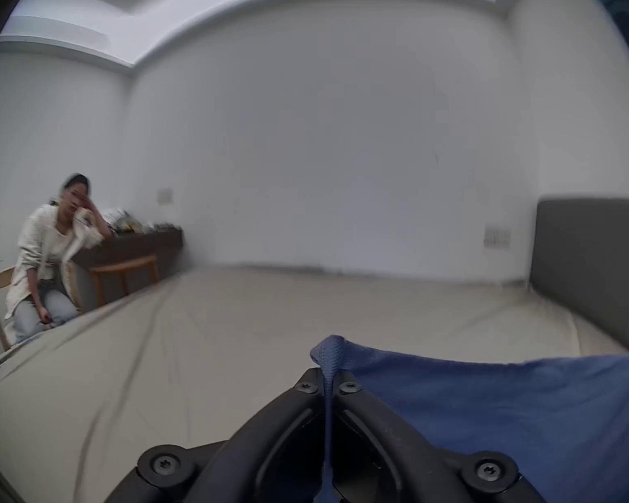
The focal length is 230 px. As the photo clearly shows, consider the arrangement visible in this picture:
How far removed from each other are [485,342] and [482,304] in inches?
13.48

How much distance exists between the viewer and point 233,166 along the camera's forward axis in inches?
52.84

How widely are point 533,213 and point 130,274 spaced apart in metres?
2.500

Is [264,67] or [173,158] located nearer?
[264,67]

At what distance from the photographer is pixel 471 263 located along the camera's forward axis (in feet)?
3.560

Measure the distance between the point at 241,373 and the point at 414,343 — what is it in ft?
1.452

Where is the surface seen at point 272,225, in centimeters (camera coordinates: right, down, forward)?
(-24.2, -15.3, 133.8)

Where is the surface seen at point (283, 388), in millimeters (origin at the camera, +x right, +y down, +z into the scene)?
(-65, 269, 404)

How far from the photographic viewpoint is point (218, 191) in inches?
54.98

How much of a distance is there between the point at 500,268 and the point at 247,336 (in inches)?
51.98

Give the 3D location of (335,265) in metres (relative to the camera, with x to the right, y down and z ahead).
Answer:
(0.115, 0.079, 1.283)

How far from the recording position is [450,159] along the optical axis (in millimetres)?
1034

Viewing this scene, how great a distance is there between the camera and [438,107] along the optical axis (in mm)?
996

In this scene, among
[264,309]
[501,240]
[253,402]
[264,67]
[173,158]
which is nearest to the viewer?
[253,402]

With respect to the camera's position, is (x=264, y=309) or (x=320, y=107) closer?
(x=264, y=309)

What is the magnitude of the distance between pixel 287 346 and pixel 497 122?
1516 mm

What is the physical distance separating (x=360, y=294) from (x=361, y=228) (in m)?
0.419

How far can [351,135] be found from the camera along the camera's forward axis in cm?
114.7

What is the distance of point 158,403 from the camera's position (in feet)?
1.038

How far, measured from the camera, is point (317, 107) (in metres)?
1.161

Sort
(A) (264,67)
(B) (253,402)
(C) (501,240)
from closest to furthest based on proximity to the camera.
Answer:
(B) (253,402) < (C) (501,240) < (A) (264,67)

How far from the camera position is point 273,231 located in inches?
52.89

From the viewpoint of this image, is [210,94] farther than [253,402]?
Yes
